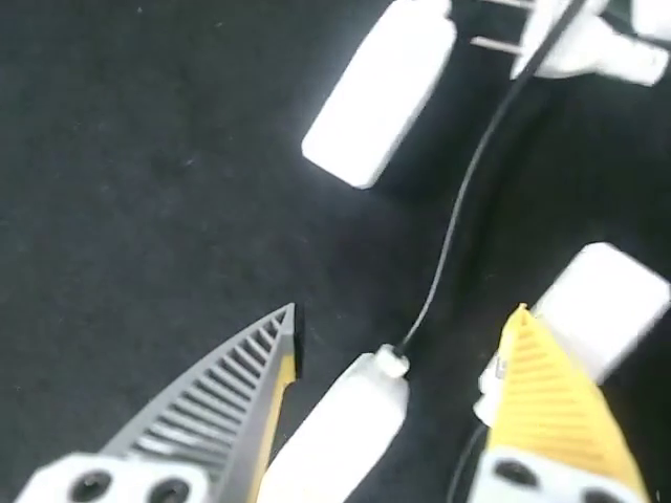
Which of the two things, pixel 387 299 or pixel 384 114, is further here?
pixel 387 299

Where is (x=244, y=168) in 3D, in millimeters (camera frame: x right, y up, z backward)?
(-26, 26, -159)

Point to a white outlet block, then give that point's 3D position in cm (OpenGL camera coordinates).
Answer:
(603, 299), at (6.6, -1.3, -11.3)

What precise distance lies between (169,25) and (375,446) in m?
0.149

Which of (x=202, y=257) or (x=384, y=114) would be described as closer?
(x=384, y=114)

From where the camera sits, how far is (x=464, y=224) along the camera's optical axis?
5.70 inches

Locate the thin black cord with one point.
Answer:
(457, 205)

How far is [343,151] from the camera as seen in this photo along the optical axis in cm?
12.3

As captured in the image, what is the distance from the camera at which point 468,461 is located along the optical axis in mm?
145

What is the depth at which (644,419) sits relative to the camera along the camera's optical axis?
13.6 cm

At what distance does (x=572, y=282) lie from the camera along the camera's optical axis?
115 mm

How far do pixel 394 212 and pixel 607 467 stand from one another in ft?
0.291

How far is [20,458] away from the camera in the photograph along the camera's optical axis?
0.181 meters

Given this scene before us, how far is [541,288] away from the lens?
14.1cm

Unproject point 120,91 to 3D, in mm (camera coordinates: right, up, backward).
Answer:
(-71, 54, -168)

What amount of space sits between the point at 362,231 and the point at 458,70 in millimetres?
56

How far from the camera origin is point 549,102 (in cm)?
14.0

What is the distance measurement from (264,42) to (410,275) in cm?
8.9

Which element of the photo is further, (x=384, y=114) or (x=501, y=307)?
(x=501, y=307)
